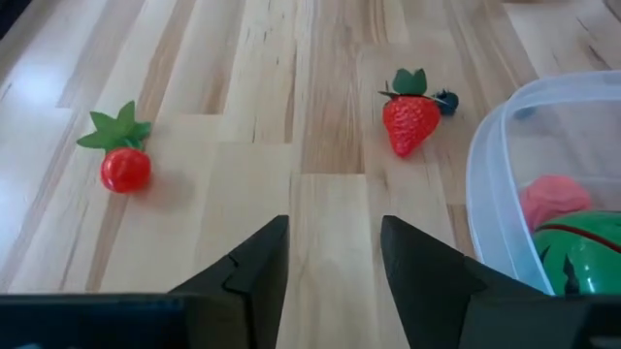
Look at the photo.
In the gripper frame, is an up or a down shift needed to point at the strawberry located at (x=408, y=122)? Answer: up
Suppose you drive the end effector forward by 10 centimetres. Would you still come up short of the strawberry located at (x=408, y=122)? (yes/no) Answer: no
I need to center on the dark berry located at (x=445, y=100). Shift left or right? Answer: right
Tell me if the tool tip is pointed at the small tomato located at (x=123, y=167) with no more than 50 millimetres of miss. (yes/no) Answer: no
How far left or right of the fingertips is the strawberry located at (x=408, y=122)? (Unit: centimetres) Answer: 4.2 centimetres to the right
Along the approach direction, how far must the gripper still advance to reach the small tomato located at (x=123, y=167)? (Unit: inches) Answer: about 2.3 inches
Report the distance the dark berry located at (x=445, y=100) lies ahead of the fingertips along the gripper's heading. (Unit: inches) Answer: about 4.2 inches
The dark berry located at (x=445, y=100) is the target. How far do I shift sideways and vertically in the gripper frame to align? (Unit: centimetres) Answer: 7.3 centimetres to the right, 3.4 centimetres up
